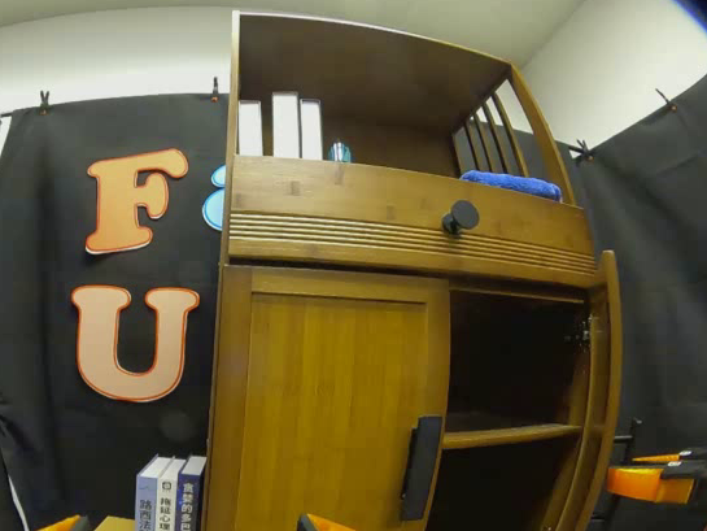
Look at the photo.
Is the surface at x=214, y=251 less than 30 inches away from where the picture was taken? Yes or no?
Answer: No.
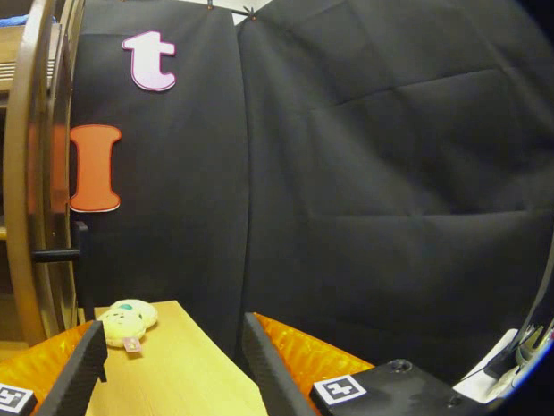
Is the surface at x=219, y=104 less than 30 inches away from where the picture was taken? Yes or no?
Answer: No.
